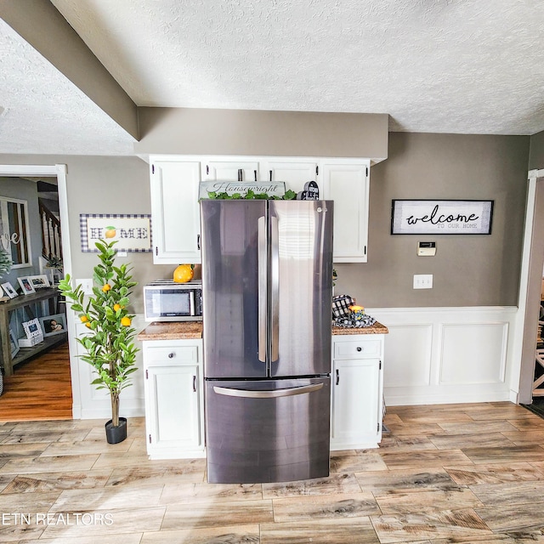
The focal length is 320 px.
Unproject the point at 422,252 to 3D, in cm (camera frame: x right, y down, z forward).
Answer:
(135, -17, 291)

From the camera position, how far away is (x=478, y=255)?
9.75 ft

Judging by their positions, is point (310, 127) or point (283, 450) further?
point (310, 127)

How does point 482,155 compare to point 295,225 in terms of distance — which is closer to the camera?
point 295,225

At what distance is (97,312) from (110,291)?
0.35 m

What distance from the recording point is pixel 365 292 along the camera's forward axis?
2.92m

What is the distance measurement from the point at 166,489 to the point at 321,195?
2255mm

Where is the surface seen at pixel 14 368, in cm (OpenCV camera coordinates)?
(-305, 114, 381)

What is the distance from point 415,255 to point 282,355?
1.69 metres

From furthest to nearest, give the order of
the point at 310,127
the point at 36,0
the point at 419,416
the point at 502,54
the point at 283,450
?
the point at 419,416
the point at 310,127
the point at 283,450
the point at 502,54
the point at 36,0

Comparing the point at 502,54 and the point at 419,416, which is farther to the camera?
the point at 419,416

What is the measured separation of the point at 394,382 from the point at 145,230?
8.57 ft

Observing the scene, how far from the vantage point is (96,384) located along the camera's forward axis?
2.77 m

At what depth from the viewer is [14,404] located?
119 inches

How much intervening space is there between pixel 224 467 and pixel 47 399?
2.18m

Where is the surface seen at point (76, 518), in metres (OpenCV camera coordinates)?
(-1.09, 1.37, 1.80)

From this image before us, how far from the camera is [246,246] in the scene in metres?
1.90

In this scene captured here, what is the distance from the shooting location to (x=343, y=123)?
94.8 inches

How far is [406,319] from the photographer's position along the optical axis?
2.95m

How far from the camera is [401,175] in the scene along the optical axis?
9.34ft

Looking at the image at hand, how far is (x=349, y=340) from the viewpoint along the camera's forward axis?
229cm

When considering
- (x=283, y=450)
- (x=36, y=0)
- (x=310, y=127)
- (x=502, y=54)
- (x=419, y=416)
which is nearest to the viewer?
(x=36, y=0)

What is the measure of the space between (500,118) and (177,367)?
9.99 ft
